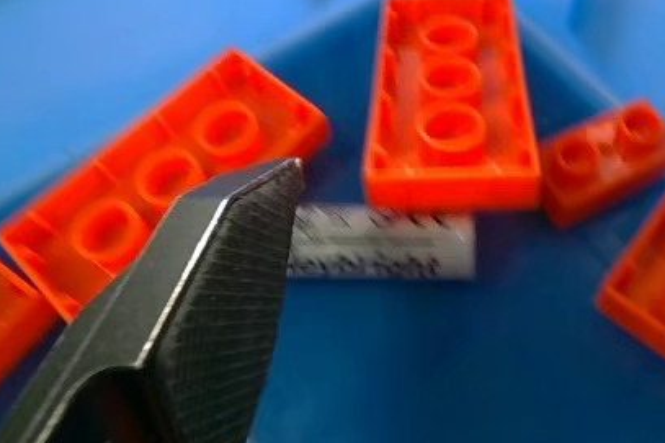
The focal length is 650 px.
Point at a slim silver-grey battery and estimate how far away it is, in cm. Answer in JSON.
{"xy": [340, 241], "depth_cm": 12.0}
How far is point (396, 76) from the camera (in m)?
0.137
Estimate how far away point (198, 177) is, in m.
0.127
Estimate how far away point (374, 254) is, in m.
0.121
